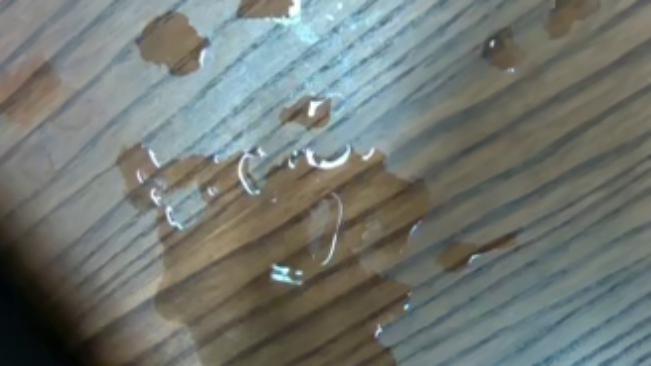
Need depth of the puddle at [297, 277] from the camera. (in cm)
18.2 cm
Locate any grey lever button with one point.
I can't spot any grey lever button.
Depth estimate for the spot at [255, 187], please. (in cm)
17.9 cm
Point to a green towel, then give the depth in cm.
I'd need a view that shows the green towel, and this one doesn't.
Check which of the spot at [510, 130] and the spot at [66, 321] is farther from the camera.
the spot at [66, 321]
